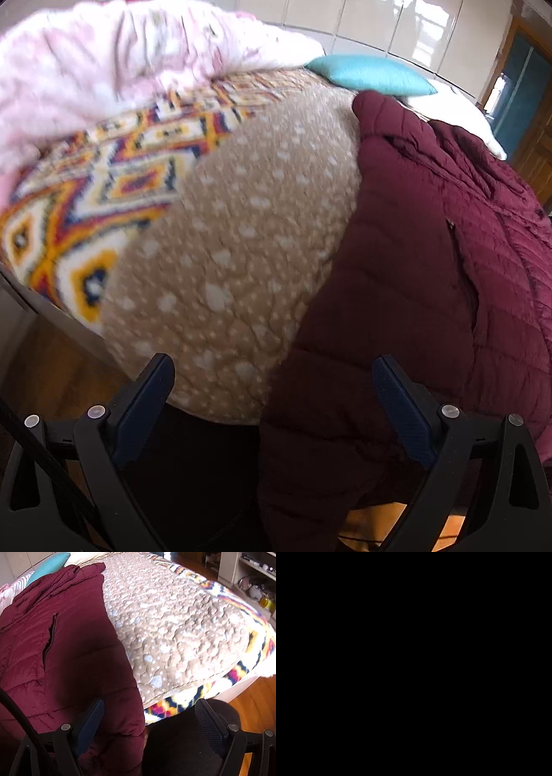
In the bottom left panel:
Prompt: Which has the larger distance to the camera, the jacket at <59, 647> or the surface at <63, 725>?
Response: the jacket at <59, 647>

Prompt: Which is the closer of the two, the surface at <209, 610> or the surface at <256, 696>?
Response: the surface at <209, 610>

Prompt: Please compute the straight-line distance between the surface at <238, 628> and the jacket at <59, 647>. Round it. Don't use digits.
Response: twenty-five centimetres

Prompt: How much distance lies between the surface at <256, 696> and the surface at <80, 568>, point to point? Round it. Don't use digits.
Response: ninety-eight centimetres

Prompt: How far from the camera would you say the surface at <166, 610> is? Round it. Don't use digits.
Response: twenty centimetres

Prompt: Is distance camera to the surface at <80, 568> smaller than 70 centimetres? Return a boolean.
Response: true

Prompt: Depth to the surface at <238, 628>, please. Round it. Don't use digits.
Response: fifteen centimetres

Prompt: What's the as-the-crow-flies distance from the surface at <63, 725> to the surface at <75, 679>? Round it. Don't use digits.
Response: seven centimetres

